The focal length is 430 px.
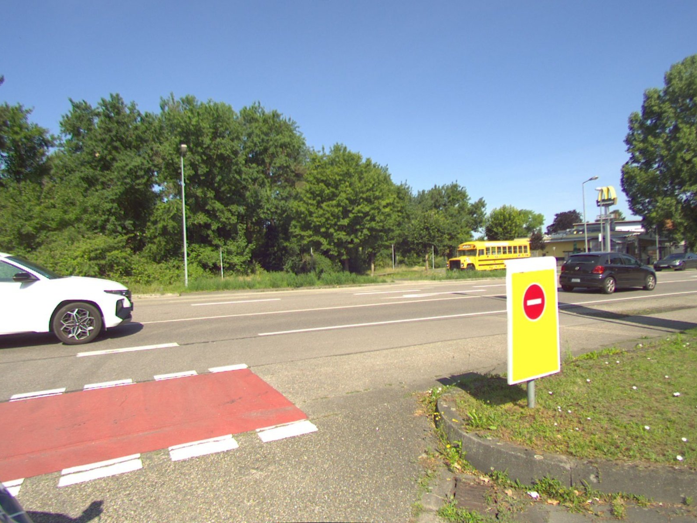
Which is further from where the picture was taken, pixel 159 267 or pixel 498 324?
pixel 159 267

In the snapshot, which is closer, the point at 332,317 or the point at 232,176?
the point at 332,317

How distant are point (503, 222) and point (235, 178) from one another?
84.5ft

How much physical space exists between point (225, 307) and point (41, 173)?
39.8m

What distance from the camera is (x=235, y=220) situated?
33.3m

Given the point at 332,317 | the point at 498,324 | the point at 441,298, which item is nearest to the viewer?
the point at 498,324

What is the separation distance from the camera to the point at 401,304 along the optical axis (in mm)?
11702

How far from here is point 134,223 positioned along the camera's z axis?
31.1 metres

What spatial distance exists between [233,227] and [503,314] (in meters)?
27.3

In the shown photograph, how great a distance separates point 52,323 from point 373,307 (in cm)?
701

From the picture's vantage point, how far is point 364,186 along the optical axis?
1141 inches

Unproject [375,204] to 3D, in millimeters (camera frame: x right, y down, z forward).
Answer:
(1778, -3734, 29319)

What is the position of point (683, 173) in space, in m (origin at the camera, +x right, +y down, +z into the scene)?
(40.02, -10.26, 54.26)

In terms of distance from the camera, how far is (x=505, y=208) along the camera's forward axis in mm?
42940

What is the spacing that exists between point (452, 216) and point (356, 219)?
53958 mm

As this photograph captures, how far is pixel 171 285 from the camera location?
2654 centimetres

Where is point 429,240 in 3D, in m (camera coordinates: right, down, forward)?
(8.52, -2.18, 46.36)

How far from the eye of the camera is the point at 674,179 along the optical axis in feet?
185

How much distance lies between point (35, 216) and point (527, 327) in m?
29.7

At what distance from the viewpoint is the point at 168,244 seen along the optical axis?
31.8 m

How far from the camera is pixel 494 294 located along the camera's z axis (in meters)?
14.5

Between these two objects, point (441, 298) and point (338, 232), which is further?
point (338, 232)

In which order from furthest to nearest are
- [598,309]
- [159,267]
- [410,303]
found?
1. [159,267]
2. [410,303]
3. [598,309]
